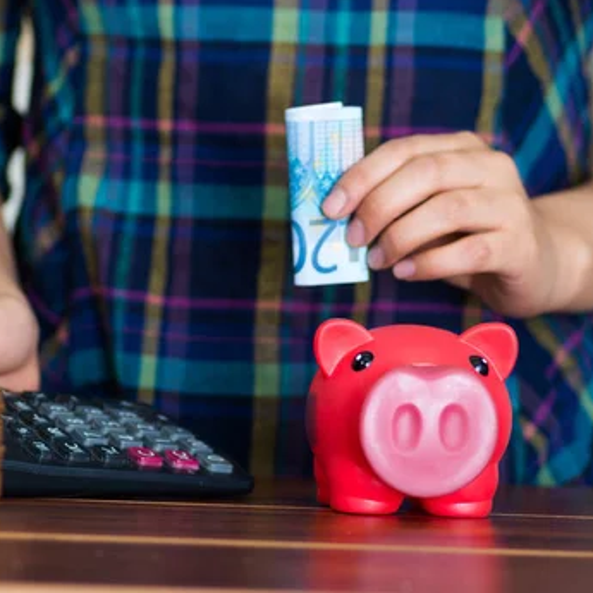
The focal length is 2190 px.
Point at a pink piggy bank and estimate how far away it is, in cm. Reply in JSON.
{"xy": [409, 416], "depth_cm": 77.5}
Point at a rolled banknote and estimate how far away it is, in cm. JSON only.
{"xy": [311, 186], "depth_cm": 90.0}
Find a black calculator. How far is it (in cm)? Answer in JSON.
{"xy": [30, 439], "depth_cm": 80.8}
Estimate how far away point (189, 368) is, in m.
1.044
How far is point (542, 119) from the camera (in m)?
1.068
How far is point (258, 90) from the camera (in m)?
1.033
